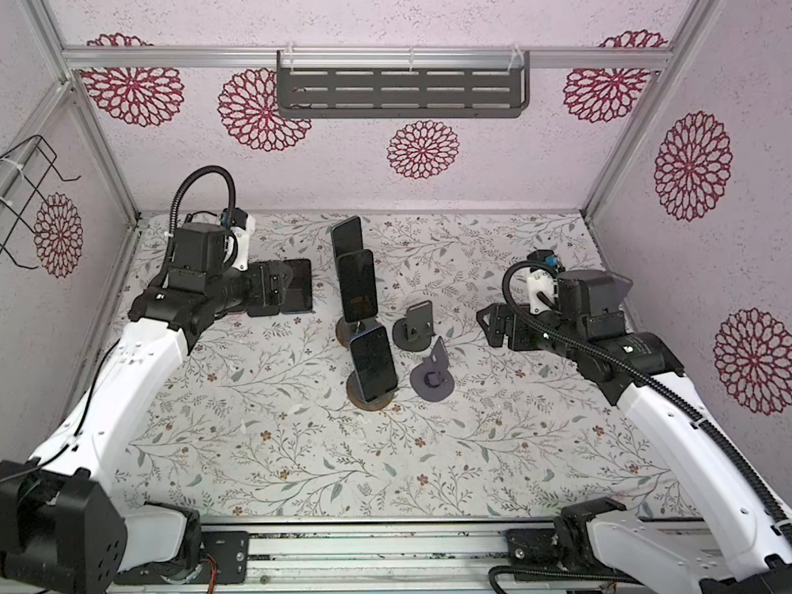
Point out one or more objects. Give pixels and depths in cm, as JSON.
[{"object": "wooden round stand", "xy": [383, 400], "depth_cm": 91.4}, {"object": "rear black phone", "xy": [348, 236], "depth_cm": 100.5}, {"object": "tall black phone", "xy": [359, 287], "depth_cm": 95.0}, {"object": "front phone on wooden stand", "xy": [372, 355], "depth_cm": 82.6}]
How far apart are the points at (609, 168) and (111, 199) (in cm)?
121.4
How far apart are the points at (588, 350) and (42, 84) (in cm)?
101.9
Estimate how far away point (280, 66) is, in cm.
92.4
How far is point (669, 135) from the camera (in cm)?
100.6
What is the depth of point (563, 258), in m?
1.14
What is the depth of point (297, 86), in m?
1.02
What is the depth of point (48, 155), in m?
0.86
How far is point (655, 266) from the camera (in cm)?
107.2
